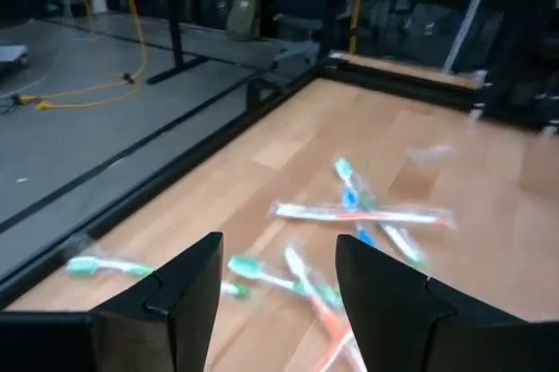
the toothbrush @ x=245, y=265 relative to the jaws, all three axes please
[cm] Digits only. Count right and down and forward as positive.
[-1.3, 13.7, 20.3]

